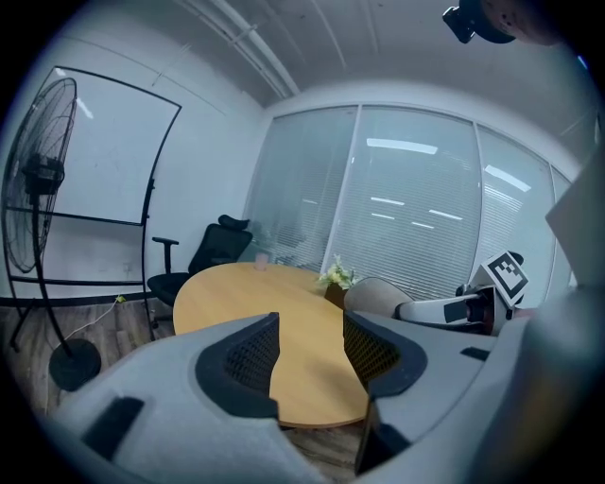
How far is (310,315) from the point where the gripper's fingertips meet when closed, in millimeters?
442

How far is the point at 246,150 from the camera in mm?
1461

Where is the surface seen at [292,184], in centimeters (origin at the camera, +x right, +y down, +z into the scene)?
(-12.2, -55.0, 129.9)

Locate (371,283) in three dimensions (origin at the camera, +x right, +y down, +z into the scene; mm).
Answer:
(106, 65, 214)

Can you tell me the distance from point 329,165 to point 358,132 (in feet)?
1.336

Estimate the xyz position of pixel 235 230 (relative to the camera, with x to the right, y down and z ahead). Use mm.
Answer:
(-689, -124, 1335)

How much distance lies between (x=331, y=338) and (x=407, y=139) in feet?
4.685

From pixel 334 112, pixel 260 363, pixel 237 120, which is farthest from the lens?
pixel 237 120

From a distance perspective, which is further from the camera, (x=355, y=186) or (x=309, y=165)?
(x=309, y=165)

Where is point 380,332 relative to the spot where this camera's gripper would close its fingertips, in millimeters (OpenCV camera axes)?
(31, -7, -47)

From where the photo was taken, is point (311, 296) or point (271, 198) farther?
point (271, 198)

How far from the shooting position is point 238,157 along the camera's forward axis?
1413mm

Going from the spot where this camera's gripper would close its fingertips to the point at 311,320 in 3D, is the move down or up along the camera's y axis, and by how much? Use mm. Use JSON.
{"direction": "down", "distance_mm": 218}

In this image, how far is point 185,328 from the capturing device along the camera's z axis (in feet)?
0.833

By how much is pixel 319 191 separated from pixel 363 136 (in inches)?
24.51

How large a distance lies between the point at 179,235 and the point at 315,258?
1.304 metres

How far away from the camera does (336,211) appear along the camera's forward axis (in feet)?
3.572

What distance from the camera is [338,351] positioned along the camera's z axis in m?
0.334

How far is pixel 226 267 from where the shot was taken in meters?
0.706

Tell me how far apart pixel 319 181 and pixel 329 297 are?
956 millimetres

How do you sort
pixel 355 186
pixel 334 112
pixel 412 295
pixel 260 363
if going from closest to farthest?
pixel 260 363 → pixel 412 295 → pixel 355 186 → pixel 334 112

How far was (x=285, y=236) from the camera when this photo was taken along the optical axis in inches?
51.38

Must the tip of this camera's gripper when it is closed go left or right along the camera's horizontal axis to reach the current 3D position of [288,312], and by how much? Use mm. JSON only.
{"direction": "left", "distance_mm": 67}

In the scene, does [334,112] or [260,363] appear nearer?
[260,363]

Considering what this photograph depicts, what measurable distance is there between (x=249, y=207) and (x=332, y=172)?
0.975 meters

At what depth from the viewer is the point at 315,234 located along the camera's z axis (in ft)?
3.869

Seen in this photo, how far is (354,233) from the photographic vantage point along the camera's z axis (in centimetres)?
102.7
